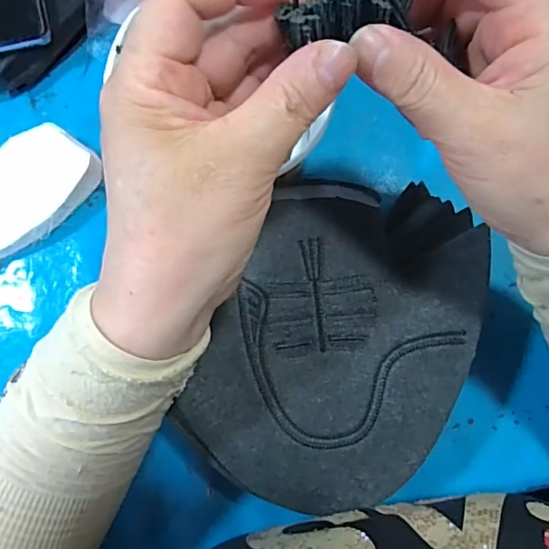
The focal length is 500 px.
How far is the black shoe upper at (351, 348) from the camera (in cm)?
27.3
